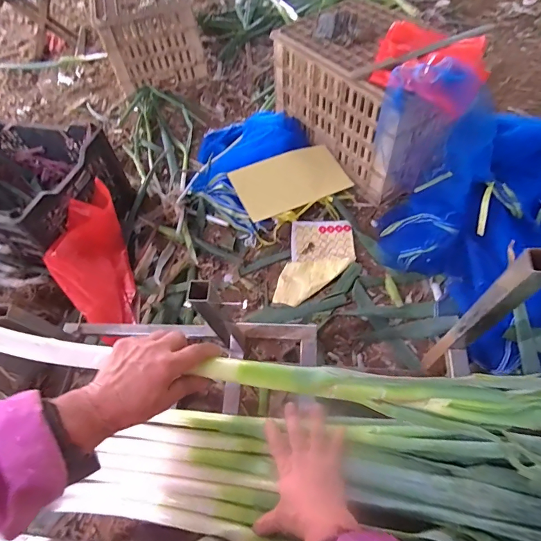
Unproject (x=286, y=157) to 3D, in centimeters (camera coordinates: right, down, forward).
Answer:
(4.4, -31.4, 104.4)

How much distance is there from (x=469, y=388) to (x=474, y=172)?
0.585 m

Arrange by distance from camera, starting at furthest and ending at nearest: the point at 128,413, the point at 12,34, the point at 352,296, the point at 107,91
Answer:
1. the point at 12,34
2. the point at 107,91
3. the point at 352,296
4. the point at 128,413

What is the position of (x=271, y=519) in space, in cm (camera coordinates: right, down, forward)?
(0.1, 31.0, 49.2)

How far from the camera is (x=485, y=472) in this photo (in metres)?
0.496

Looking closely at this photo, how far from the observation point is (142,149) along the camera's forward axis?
4.054 ft

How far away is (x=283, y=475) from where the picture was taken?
498 millimetres

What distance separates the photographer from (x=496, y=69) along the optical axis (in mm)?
1339

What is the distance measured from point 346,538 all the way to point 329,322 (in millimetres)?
542

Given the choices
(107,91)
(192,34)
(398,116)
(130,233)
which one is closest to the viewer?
(398,116)

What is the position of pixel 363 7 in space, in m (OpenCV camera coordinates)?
(0.264, -0.746, 1.049)

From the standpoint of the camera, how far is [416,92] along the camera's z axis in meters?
0.807

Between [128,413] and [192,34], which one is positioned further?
[192,34]

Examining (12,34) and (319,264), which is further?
(12,34)

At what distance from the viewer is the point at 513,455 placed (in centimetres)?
45.4

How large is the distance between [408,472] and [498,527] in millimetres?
103

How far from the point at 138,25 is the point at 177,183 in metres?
0.568

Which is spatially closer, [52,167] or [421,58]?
[421,58]

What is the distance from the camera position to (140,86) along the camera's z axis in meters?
1.335

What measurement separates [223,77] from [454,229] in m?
1.022

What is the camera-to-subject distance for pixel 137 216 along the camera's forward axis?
106.5 centimetres

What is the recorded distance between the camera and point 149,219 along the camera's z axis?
1076mm

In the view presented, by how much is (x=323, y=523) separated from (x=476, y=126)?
2.770 feet
